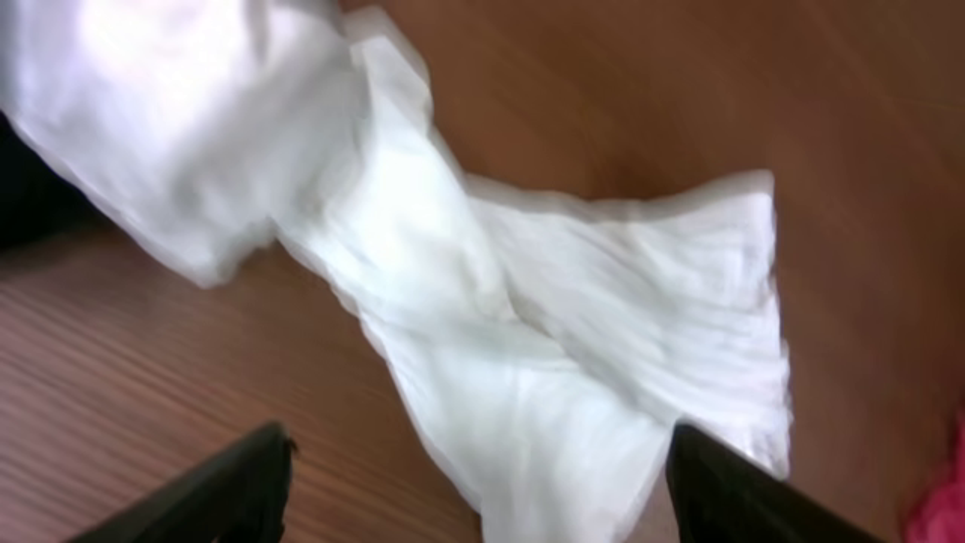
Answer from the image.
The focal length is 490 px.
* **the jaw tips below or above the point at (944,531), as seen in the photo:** Above.
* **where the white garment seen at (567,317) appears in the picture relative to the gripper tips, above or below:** Above.
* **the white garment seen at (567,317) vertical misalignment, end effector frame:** Down 0.093 m.
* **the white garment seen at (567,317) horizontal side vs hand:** Right.
